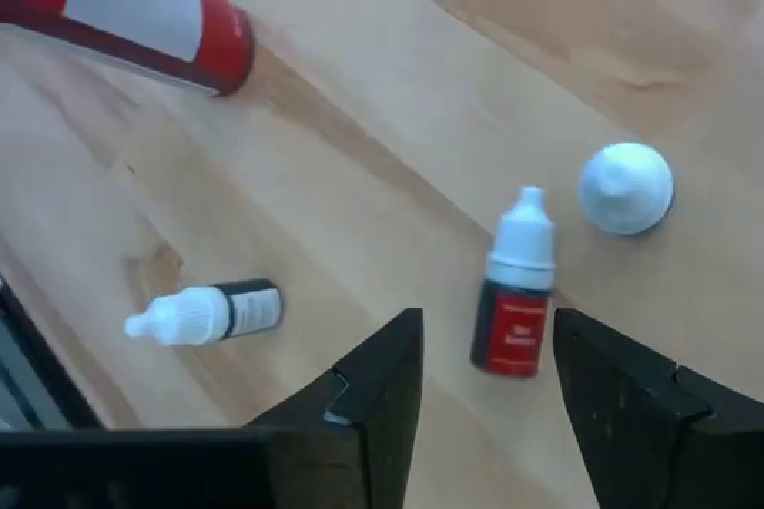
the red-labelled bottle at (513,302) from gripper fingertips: 1.0 centimetres
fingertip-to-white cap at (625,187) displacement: right: 2.6 centimetres; up: 3.4 centimetres; forward: 0.3 centimetres
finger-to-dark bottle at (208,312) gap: 9.2 centimetres
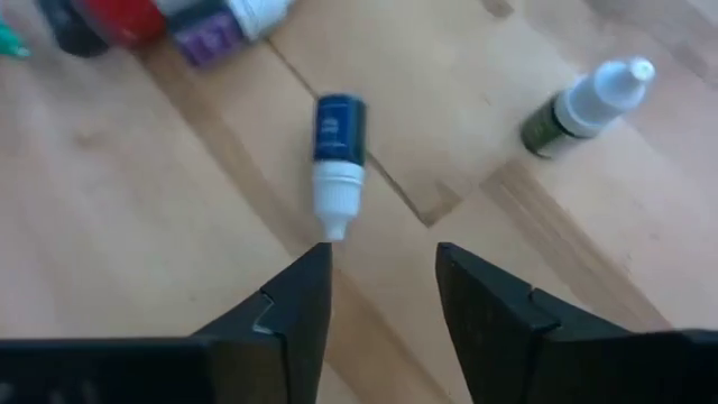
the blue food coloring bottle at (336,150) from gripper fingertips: 4.0 centimetres
